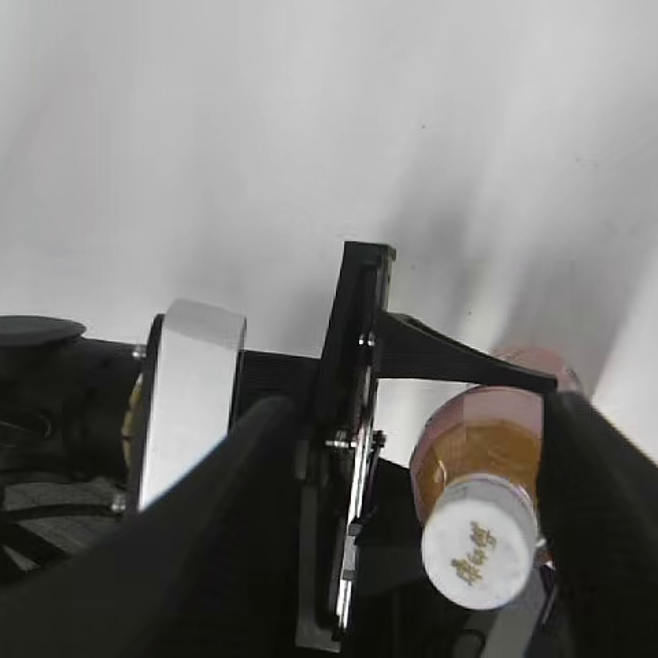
the cap at [476, 547] up/down offset (gripper frame): 0.057 m down
the cap at [476, 547] lateral offset from jaws: 0.015 m right
fingertip approach offset of the cap at [476, 547]: 0.033 m
